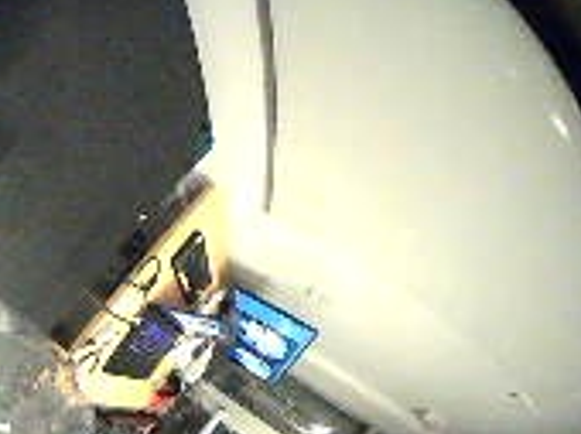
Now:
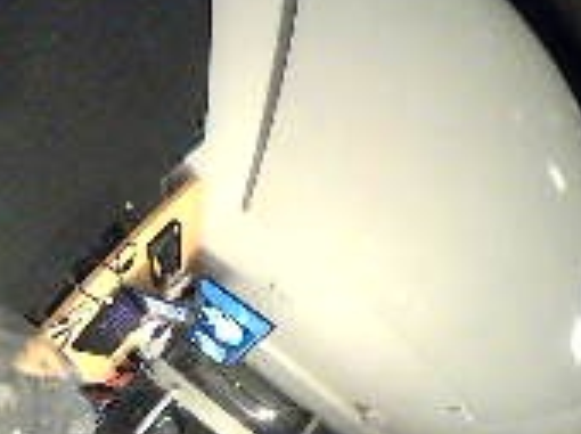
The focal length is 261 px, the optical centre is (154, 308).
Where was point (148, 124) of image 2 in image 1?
[148, 133]
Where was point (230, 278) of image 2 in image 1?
[265, 287]
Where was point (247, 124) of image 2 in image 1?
[252, 120]
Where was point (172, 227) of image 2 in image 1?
[194, 238]
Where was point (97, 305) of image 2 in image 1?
[125, 326]
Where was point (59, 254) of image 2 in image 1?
[81, 274]
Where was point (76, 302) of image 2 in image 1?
[102, 323]
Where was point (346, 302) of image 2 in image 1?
[390, 294]
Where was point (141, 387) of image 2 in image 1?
[185, 411]
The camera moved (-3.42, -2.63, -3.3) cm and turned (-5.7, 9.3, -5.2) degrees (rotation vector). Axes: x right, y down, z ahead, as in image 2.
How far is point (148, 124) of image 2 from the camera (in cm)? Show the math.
Same point in image 1: (148, 133)
Lens distortion: too large to triangulate
Depth by eye ≈ 41.2 cm
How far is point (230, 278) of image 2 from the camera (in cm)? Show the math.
Same point in image 1: (265, 287)
Lens distortion: small
Corrected for the turn = (265, 287) rotated by (5.7, -9.3, 5.2) degrees = (221, 270)
Disparity in x = 221 - 230 = -9 px, too small to triangulate
Depth by eye ≈ 117.2 cm
